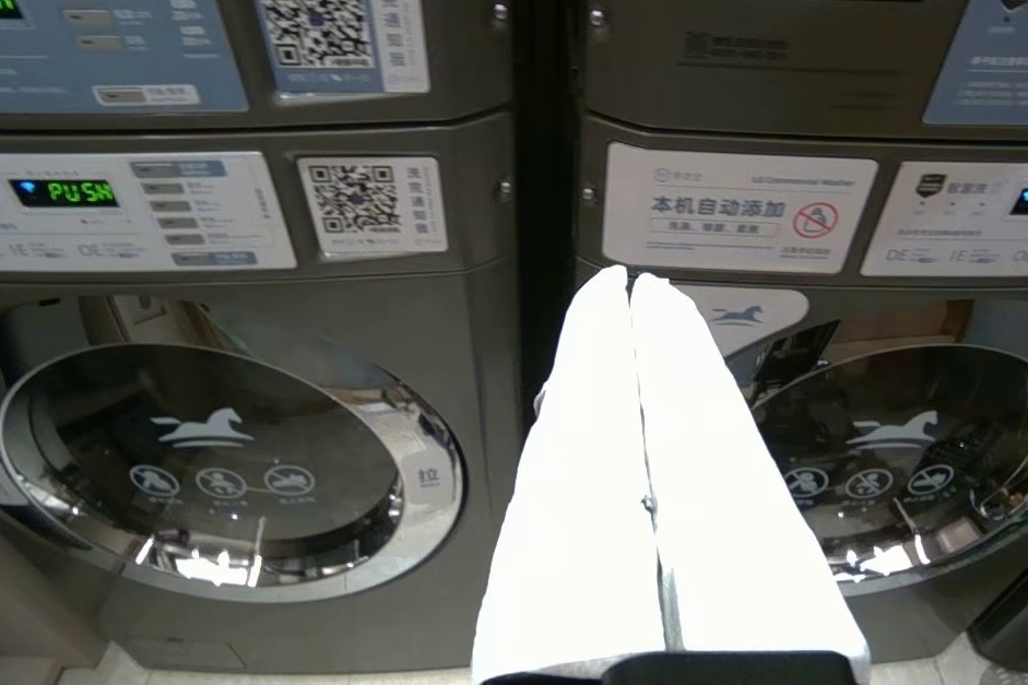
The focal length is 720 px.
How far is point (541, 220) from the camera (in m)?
0.622
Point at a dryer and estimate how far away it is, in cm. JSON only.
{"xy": [919, 152], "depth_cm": 50.2}
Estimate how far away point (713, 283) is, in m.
0.591
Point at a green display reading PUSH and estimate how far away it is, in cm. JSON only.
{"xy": [45, 192], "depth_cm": 50.8}
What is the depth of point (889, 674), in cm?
118.8
